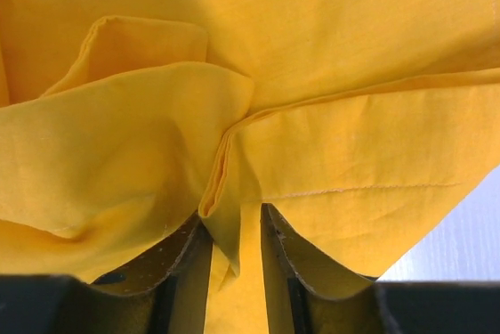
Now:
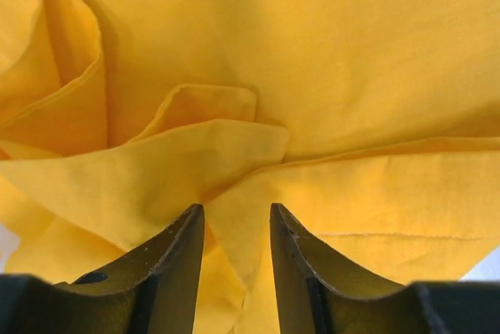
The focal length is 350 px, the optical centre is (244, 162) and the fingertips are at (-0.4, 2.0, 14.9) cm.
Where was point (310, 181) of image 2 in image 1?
[283, 132]
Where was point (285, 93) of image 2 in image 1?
[243, 27]
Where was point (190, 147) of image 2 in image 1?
[136, 100]
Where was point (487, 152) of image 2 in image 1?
[475, 86]
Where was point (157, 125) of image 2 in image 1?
[83, 69]
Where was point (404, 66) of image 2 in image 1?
out of view
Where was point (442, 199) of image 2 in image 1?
[424, 143]
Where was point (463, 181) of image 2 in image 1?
[449, 120]
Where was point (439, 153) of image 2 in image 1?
[425, 90]
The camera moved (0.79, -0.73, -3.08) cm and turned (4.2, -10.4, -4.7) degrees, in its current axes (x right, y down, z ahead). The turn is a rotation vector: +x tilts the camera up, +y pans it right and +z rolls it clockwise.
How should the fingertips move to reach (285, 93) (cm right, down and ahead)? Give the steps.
In image 1: (243, 27)
Lens distortion: small
With the camera's turn undone = (243, 27) rotated by (-4.2, 10.4, 4.7) degrees = (316, 56)
Parallax in y = 56 - 93 = -37 px
Pixels from centre = 56 - 162 = -106 px
Depth = (focal length × move down - pixels from centre × move ahead) / parallax = (350 × (-0.73) - (-106) × (-3.08)) / (-37) = (-255.5 - 326.48) / (-37) = -581.98 / (-37) = 15.7 cm
Right of the camera = (x - centre x) × depth / focal length = (285 - 244) × 15.7 / 350 = 1.8 cm
Down from the camera = (y - centre y) × depth / focal length = (93 - 162) × 15.7 / 350 = -3.1 cm
From the fingertips = (right, down, depth) - fingertips = (1.8, -3.1, 15.7) - (-0.4, 2.0, 14.9) = (2.2, -5.1, 0.8) cm
Would the fingertips close on that exact spot? no
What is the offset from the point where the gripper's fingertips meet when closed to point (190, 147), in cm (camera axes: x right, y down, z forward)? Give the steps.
In image 1: (136, 100)
Lens distortion: small
With the camera's turn undone = (136, 100) rotated by (-4.2, 10.4, 4.7) degrees = (207, 122)
Parallax in y = 122 - 147 = -25 px
Pixels from centre = 122 - 162 = -40 px
Depth = (focal length × move down - pixels from centre × move ahead) / parallax = (350 × (-0.73) - (-40) × (-3.08)) / (-25) = (-255.5 - 123.2) / (-25) = -378.7 / (-25) = 15.1 cm
Right of the camera = (x - centre x) × depth / focal length = (190 - 244) × 15.1 / 350 = -2.3 cm
Down from the camera = (y - centre y) × depth / focal length = (147 - 162) × 15.1 / 350 = -0.6 cm
From the fingertips = (right, down, depth) - fingertips = (-2.3, -0.6, 15.1) - (-0.4, 2.0, 14.9) = (-1.9, -2.6, 0.2) cm
Would the fingertips close on that exact spot? no
